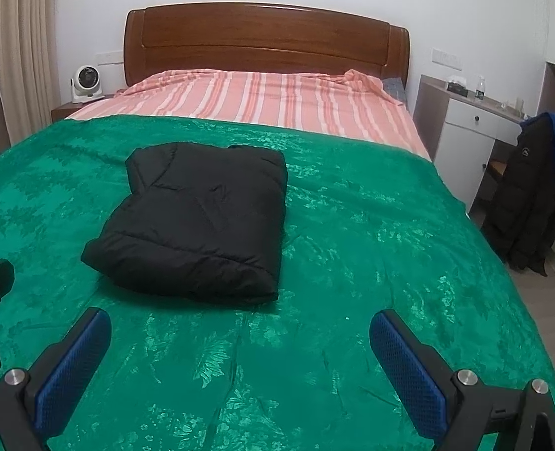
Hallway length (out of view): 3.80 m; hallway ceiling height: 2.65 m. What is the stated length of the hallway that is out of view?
The stated length of the hallway is 3.80 m.
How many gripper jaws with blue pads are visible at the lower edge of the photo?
Two jaws.
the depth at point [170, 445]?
About 10.0 inches.
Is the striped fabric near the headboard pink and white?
Yes, the fabric near the headboard has pink and white stripes.
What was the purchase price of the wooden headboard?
The photo cannot show its price.
